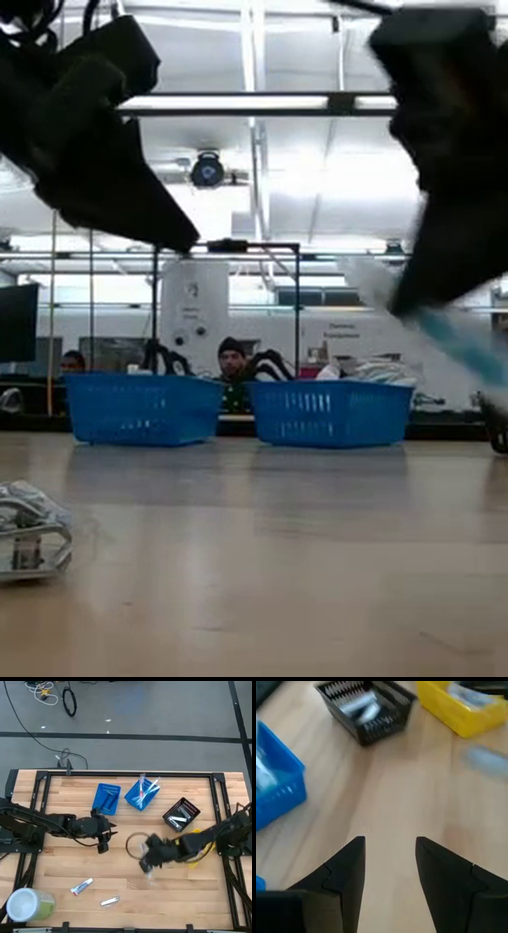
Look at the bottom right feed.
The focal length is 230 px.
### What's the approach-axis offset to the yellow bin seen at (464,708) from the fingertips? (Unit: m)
~0.237 m

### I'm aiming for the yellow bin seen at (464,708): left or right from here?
right

